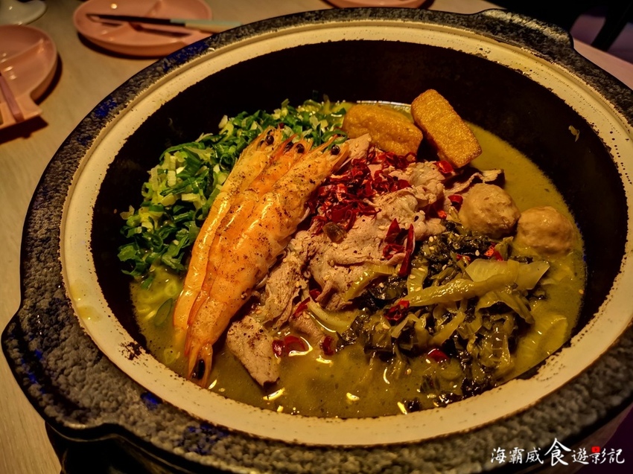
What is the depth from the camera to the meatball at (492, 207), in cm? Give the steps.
Edges: (458, 213), (520, 213)
True size across the line of sight ≈ 3.5 cm
Apparent size = 520 - 458 = 62 px
Focal length ≈ 490 px
Depth = focal length × true size / apparent size = 490 × 3.5 / 62 = 27.7 cm
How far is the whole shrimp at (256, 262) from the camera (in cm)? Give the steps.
Edges: (328, 144), (186, 373)
True size across the line of sight ≈ 13.9 cm
Apparent size = √((328 - 186)² + (373 - 144)²) = 269 px
Depth = focal length × true size / apparent size = 490 × 13.9 / 269 = 25.3 cm
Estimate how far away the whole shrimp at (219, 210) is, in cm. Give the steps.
Edges: (272, 128), (173, 323)
True size across the line of sight ≈ 12.1 cm
Apparent size = √((272 - 173)² + (323 - 128)²) = 219 px
Depth = focal length × true size / apparent size = 490 × 12.1 / 219 = 27.1 cm
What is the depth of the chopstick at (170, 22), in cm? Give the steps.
Edges: (87, 14), (238, 26)
True size across the line of sight ≈ 19.4 cm
Apparent size = √((238 - 87)² + (26 - 14)²) = 151 px
Depth = focal length × true size / apparent size = 490 × 19.4 / 151 = 63.0 cm
